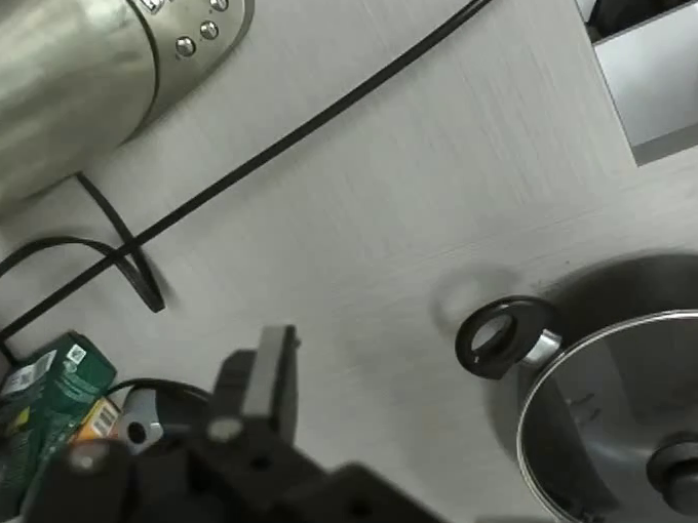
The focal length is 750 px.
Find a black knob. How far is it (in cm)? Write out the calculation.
Location: (696, 485)
Edge pixels: (695, 458), (695, 515)
Apparent size = 515 - 458 = 57 px
Actual size ≈ 4.3 cm
Distance = focal length × actual size / apparent size = 750 × 4.3 / 57 = 56.6 cm
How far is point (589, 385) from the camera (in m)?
0.65
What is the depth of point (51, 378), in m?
0.78
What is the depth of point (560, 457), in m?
0.67
